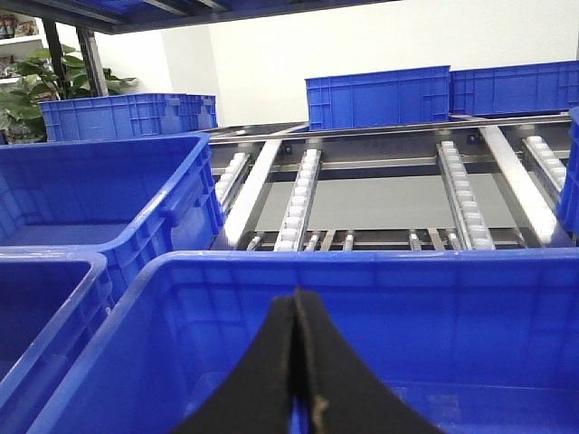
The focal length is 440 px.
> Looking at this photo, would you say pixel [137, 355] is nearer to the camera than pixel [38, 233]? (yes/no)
Yes.
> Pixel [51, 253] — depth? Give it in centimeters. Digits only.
46.8
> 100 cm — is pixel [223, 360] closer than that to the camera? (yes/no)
Yes.
